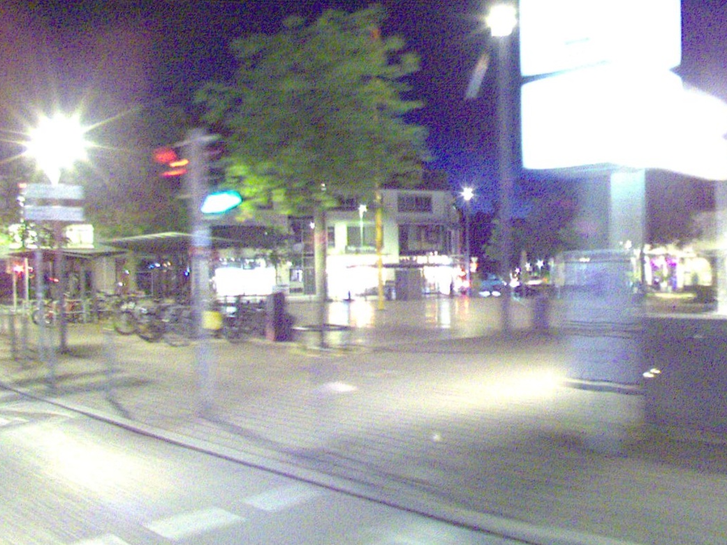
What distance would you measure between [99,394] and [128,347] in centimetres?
683

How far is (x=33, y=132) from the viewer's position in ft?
204

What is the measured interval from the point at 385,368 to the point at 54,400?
16.0 ft

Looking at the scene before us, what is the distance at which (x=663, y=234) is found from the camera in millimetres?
43022

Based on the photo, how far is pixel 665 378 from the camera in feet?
19.6

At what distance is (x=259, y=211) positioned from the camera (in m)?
66.3

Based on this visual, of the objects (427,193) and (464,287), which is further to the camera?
(427,193)

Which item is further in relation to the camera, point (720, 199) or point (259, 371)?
point (720, 199)

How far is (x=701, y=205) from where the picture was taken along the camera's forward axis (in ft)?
175

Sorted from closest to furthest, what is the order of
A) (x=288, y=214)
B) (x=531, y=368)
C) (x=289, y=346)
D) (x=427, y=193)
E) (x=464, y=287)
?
(x=531, y=368) → (x=288, y=214) → (x=289, y=346) → (x=464, y=287) → (x=427, y=193)

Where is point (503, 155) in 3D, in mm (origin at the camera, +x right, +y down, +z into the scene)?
(3537, -2851, 17206)

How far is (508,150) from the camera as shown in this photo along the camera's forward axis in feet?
56.9

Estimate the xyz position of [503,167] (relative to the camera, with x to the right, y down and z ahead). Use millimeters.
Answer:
(3524, -2553, 17196)

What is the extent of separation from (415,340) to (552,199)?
42683mm

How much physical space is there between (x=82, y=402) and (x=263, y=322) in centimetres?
814

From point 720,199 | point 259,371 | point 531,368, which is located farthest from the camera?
point 720,199

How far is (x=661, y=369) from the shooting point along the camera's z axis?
600 centimetres

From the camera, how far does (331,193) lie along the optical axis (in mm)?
12318

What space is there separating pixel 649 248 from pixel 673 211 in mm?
4600

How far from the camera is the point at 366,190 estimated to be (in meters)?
12.9

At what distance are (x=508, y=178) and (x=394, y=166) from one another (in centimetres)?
405

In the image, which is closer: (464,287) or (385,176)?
(385,176)

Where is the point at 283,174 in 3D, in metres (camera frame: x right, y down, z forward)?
(-1.51, -1.86, 13.76)
